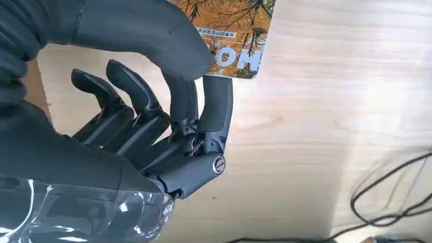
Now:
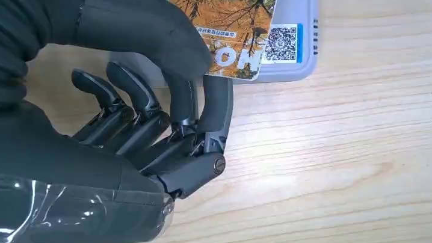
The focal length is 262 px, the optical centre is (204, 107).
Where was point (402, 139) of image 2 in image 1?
[291, 104]
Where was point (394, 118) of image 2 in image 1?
[289, 90]
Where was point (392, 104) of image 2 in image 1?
[290, 81]
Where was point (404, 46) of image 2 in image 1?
[306, 44]
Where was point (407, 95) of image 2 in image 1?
[300, 77]
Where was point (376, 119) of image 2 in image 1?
[278, 89]
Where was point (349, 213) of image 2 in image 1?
[249, 145]
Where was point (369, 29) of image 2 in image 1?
[287, 28]
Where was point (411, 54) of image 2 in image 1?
[309, 50]
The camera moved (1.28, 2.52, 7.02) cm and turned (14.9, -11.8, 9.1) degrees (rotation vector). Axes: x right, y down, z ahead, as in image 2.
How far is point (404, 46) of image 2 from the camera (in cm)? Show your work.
Match in image 1: (306, 44)
Lens distortion: small
Corrected for the turn = (306, 44) rotated by (-14.9, 11.8, -9.1) degrees = (362, 90)
Disparity in y = 90 - 46 = 44 px
Pixels from centre = 90 - 107 = -17 px
Depth = (focal length · move down - pixels from centre · move ahead) / disparity = (262 · 2.52 - (-17) · 7.02) / 44 = (660.24 - (-119.34)) / 44 = 779.58 / 44 = 17.7 cm
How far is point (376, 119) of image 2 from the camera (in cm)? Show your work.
Match in image 1: (278, 89)
Lens distortion: small
Corrected for the turn = (278, 89) rotated by (-14.9, 11.8, -9.1) degrees = (343, 142)
Disparity in x = 343 - 376 = -33 px
Pixels from centre = 343 - 204 = 139 px
Depth = (focal length · move right - pixels from centre · move ahead) / disparity = (262 · 1.28 - 139 · 7.02) / (-33) = (335.36 - 975.78) / (-33) = -640.42 / (-33) = 19.4 cm
